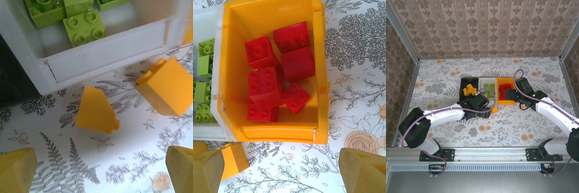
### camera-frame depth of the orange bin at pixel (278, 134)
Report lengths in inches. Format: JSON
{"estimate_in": 8}

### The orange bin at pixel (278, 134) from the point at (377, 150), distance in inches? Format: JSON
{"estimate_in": 5}

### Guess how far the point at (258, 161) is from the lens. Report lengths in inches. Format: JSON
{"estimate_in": 9}

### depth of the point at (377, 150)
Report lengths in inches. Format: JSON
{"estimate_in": 8}

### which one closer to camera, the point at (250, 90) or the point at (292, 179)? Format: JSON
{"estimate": "point at (250, 90)"}

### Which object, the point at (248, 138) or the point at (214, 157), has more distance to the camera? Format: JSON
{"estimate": "point at (248, 138)"}

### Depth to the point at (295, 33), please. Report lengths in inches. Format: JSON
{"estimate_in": 8}

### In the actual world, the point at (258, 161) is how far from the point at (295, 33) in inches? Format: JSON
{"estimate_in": 8}

